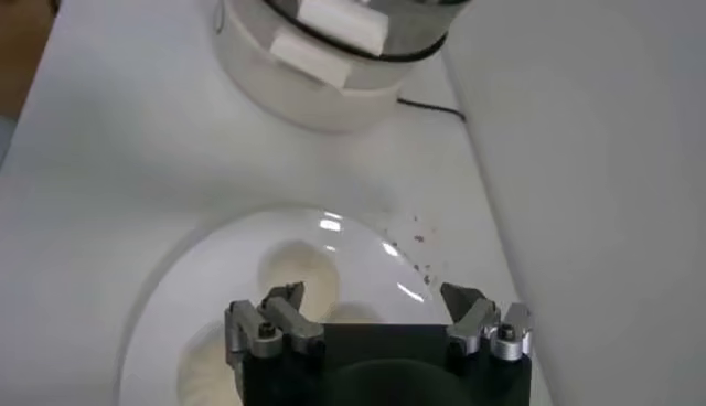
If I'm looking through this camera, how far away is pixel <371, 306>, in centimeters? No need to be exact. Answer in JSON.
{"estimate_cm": 40}
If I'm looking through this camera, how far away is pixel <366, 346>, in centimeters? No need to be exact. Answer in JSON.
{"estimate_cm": 15}
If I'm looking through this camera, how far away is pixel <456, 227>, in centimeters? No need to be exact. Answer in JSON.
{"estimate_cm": 49}
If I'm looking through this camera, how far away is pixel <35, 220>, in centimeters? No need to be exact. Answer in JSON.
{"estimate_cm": 32}
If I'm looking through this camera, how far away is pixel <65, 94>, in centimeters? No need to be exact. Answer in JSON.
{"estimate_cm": 37}
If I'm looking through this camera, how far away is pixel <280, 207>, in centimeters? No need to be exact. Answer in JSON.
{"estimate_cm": 40}
